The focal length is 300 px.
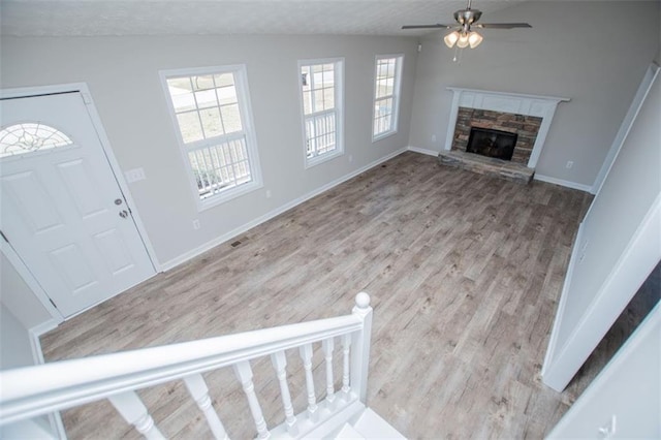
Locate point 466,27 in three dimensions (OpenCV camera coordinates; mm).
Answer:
(1291, -1831, 2807)

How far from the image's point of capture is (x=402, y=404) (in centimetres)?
223

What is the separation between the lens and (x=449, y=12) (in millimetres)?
4586

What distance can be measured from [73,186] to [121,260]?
91cm

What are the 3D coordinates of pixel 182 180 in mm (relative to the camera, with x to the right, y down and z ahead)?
(-1733, -465, 3453)

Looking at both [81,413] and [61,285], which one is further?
[61,285]

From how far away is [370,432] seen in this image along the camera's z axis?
1.92 m

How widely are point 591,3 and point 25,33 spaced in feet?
22.2

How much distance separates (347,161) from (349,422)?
4487mm

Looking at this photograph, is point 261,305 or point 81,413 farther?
point 261,305

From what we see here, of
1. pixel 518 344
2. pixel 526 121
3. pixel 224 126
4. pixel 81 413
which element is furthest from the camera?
pixel 526 121

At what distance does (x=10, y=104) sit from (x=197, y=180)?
174 centimetres

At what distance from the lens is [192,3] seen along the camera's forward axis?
235 centimetres

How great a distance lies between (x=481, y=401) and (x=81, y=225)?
12.7ft

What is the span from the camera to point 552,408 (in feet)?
7.16

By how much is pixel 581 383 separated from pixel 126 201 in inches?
174

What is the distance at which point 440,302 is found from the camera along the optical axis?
10.2 ft

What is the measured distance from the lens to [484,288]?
10.6ft

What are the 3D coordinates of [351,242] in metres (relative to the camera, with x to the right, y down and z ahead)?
(0.29, 0.30, 4.05)

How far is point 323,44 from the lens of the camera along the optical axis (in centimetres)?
430

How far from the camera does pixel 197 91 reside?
3.34m

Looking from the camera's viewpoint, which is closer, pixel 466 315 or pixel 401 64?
pixel 466 315

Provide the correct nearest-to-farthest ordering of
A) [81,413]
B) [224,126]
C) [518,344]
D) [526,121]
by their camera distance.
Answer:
1. [81,413]
2. [518,344]
3. [224,126]
4. [526,121]
